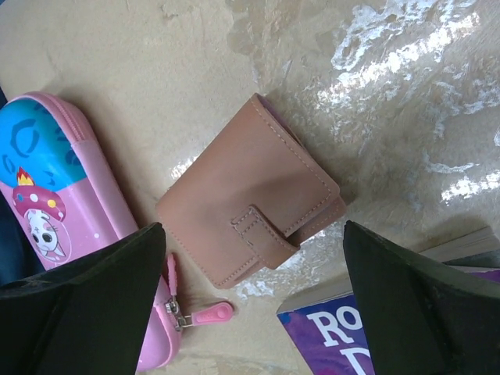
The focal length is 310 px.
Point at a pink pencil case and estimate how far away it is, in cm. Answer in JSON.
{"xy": [58, 183], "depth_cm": 20.2}
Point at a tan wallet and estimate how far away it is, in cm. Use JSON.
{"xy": [254, 197], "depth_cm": 16.2}
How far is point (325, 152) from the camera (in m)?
0.169
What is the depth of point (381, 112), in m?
0.152
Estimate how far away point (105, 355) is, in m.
0.090
